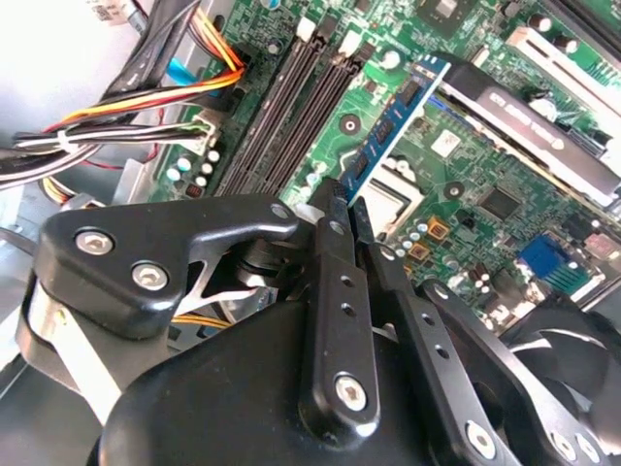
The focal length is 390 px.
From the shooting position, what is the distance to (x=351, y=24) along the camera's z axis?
0.188m

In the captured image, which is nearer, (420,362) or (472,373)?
(420,362)

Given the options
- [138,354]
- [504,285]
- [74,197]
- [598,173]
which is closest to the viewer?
[138,354]

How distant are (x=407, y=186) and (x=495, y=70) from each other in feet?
0.248

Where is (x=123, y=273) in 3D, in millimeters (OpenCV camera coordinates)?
(-34, 8, 69)

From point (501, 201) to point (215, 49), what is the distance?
183 mm

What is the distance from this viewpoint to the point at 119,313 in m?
0.067

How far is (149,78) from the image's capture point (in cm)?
16.0

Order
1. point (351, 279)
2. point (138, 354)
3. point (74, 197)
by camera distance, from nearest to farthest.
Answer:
1. point (138, 354)
2. point (351, 279)
3. point (74, 197)

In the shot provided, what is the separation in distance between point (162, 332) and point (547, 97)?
0.708ft

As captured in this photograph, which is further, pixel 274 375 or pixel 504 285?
pixel 504 285

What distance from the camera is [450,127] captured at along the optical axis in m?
0.214

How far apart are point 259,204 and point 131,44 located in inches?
6.38

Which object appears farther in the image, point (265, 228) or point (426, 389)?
point (265, 228)

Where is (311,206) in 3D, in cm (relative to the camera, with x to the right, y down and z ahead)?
(0.1, -0.9, 14.2)

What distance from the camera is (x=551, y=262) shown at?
9.13 inches

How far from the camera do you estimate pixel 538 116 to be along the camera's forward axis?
14.0 centimetres

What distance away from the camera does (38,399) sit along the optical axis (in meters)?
0.237

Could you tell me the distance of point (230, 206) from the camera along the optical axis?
0.105 m

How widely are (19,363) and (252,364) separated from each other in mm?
229

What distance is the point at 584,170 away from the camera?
0.150 meters

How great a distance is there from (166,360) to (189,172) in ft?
0.599

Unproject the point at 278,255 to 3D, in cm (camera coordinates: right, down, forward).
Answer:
(-0.9, 0.8, 11.4)
